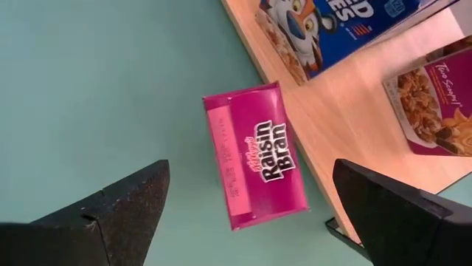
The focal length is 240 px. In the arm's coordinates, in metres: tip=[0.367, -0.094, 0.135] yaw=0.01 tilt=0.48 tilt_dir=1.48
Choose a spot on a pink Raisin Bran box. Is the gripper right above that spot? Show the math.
Pink Raisin Bran box: pixel (251, 134)
Spot straight below the gripper: (251, 172)
Gap right in the picture ≈ 0.000 m
Gap up in the picture ≈ 0.021 m
Picture right, in the arm's axes = (cos(yaw), sin(yaw)) = (cos(0.01), sin(0.01)) = (1.000, 0.010)
Picture up, in the arm's axes = (-sin(yaw), cos(yaw)) = (-0.010, 1.000)
Move = gap right × picture right + gap up × picture up = 0.000 × (1.000, 0.010) + 0.021 × (-0.010, 1.000) = (0.000, 0.021) m
Goal = tip + move = (0.367, -0.094) + (0.000, 0.021) = (0.367, -0.073) m
Length of the move = √(0.000² + 0.021²) = 0.021 m
Lined up (within 0.02 m)? 0.021 ≥ 0.02, so no
